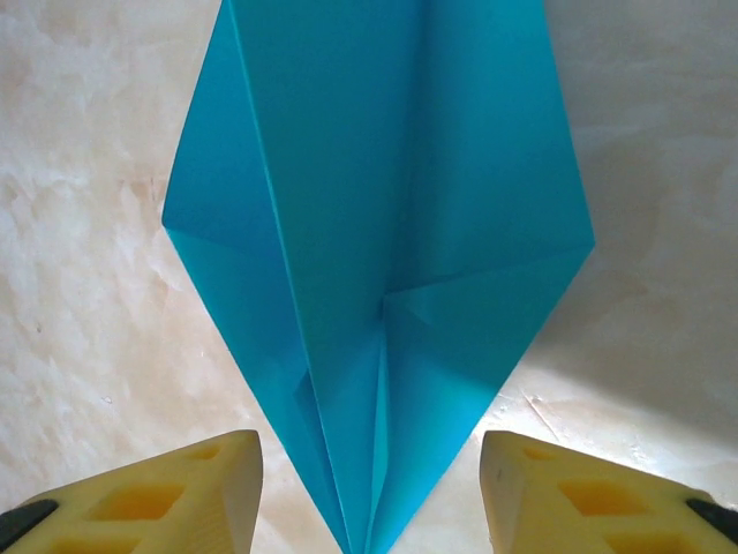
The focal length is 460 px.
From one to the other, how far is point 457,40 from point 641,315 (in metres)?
0.072

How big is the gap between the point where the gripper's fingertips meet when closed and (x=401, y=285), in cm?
3.7

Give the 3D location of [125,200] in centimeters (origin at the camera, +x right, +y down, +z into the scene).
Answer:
(-9.6, -3.2, 17.6)

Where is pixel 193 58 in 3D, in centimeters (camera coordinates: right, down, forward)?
(-5.8, -7.3, 14.7)

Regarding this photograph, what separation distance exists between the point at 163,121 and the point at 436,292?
12.0 cm

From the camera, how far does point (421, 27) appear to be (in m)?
0.092

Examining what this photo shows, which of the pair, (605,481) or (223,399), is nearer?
(605,481)

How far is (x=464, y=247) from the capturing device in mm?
98

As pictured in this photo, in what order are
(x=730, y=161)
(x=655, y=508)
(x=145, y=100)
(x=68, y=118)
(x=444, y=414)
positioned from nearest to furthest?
(x=655, y=508)
(x=730, y=161)
(x=444, y=414)
(x=145, y=100)
(x=68, y=118)

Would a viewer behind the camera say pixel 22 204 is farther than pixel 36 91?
Yes

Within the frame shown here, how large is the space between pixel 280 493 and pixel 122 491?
10.6cm

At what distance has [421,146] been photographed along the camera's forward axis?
99mm

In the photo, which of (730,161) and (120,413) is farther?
(120,413)

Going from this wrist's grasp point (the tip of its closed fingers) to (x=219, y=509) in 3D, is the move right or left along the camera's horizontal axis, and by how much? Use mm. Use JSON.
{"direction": "left", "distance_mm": 24}

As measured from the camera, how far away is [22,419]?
0.829 feet

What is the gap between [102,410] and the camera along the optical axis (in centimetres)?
21.2

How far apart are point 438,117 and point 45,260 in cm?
20.4

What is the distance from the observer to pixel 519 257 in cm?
9.5

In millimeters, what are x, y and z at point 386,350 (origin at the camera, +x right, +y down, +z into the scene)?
(4, 16, 109)

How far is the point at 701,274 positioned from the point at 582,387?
36 mm

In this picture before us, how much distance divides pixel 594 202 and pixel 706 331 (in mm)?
36

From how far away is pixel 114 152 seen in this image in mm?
174

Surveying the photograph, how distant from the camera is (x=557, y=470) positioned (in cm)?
7.3

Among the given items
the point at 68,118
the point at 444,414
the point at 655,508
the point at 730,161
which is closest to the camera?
the point at 655,508

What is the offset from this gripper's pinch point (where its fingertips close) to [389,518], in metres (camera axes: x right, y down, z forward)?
(0.005, 0.031, 0.032)

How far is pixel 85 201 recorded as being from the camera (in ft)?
0.617

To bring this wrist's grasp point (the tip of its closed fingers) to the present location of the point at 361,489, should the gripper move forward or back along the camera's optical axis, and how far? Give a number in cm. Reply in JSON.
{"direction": "forward", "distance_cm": 2.4}
